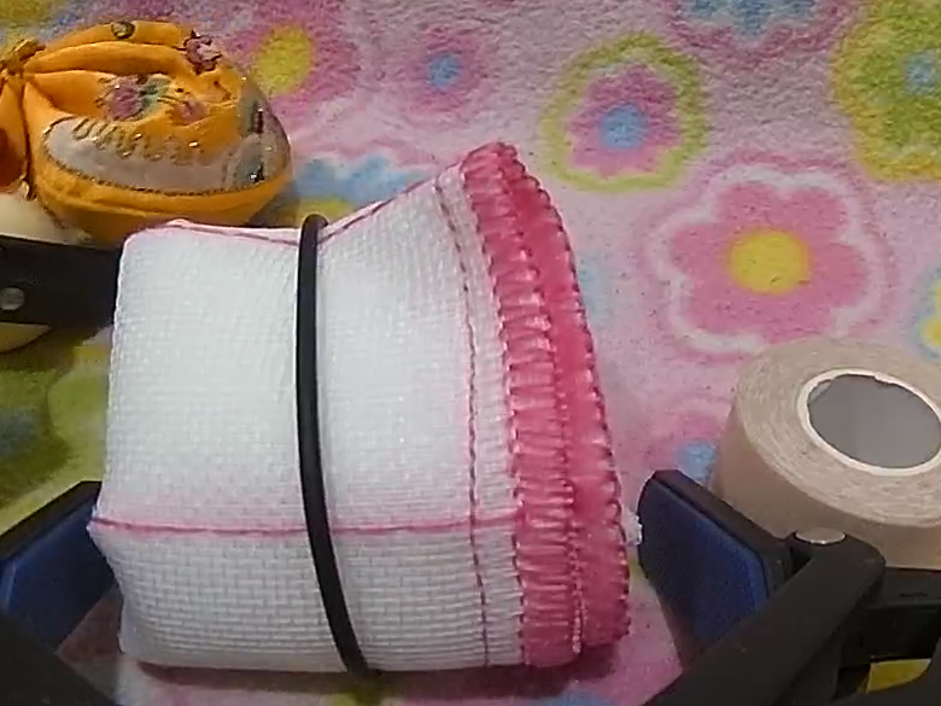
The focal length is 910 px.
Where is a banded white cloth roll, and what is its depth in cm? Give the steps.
Pixel: (352, 443)
Edge pixels: (103, 483), (599, 392)
Apparent size = √((599 - 103)² + (483 - 392)²) = 504 px
Actual size ≈ 6.5 cm
Depth = focal length · actual size / apparent size = 910 · 6.5 / 504 = 11.7 cm
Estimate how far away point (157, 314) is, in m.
0.121
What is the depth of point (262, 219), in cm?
23.6
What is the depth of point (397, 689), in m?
0.127
